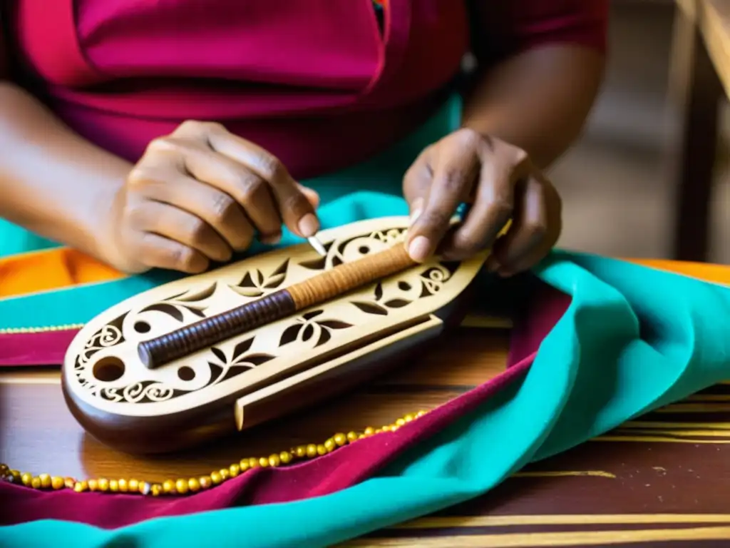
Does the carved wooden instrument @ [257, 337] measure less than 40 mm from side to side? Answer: No
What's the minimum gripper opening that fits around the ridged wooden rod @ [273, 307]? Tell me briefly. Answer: The true width of the ridged wooden rod @ [273, 307] is 13 mm.
